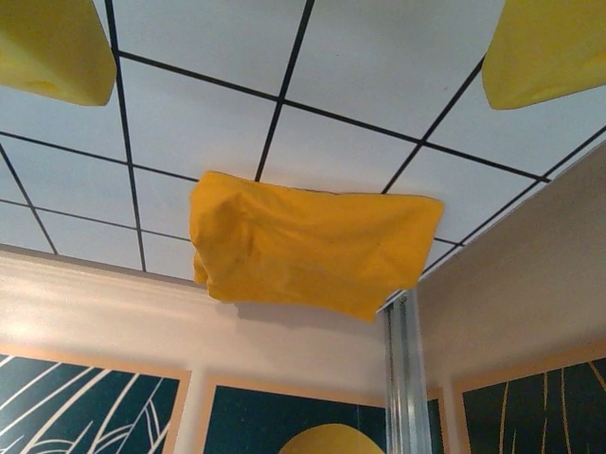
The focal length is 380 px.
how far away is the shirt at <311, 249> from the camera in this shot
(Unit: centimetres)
29.8

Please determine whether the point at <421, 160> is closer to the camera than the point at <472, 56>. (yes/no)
no

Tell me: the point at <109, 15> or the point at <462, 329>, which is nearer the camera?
point at <109, 15>

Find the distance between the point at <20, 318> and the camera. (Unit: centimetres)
40.9

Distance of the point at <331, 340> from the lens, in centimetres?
49.7

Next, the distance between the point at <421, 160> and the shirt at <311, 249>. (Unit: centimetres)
10.6

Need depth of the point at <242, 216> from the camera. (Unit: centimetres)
29.2

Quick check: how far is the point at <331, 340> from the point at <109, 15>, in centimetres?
42.3

